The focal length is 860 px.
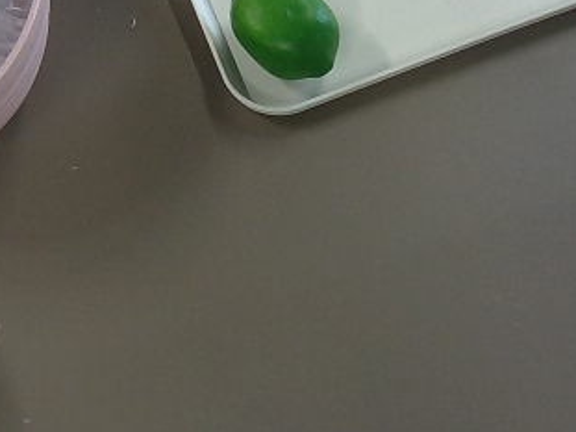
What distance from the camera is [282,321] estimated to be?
456 mm

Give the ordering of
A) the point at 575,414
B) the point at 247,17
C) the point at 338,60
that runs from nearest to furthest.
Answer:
the point at 575,414
the point at 247,17
the point at 338,60

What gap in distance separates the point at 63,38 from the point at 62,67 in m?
0.020

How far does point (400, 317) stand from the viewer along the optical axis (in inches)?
17.94

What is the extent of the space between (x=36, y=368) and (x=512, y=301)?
0.250 metres

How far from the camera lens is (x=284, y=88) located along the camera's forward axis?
49.7cm

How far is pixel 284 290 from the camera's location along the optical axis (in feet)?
1.515

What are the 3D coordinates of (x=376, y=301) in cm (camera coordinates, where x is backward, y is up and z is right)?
(-45.8, -4.4, 4.6)

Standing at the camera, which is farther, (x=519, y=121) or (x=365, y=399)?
(x=519, y=121)

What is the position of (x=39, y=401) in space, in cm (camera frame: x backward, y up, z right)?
(-44.6, -9.6, -12.8)

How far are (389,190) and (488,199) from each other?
5.3cm

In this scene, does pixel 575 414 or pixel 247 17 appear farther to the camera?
pixel 247 17

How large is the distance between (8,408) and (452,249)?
9.72 inches

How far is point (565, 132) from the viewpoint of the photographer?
486mm

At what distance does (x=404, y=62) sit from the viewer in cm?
50.0

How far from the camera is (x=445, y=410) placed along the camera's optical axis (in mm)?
441

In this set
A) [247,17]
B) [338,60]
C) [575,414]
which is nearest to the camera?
[575,414]

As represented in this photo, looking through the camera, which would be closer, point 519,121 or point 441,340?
point 441,340

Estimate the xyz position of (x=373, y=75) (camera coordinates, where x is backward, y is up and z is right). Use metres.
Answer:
(-0.498, 0.082, 0.049)

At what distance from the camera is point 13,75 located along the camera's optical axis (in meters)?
0.415

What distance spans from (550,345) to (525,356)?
0.015m

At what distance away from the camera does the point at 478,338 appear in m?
0.451
